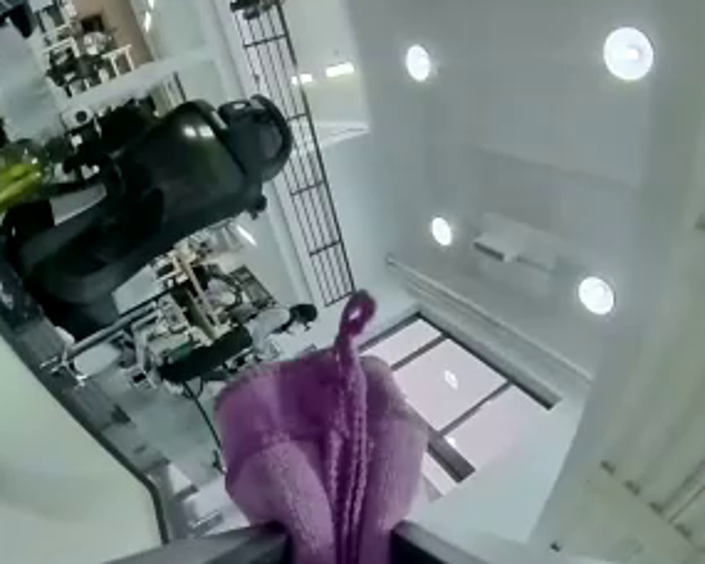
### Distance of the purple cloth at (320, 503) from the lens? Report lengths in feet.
0.3 ft

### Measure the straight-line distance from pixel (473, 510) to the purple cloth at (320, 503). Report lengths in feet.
14.5 ft

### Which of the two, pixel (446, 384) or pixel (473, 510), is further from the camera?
Pixel (446, 384)

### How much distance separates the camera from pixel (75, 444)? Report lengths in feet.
1.1 ft

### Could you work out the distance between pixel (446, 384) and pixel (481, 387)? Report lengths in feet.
1.8 ft

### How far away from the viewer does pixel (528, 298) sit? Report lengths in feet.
17.4 ft

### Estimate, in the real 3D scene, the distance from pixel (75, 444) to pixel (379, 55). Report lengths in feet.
20.6 ft

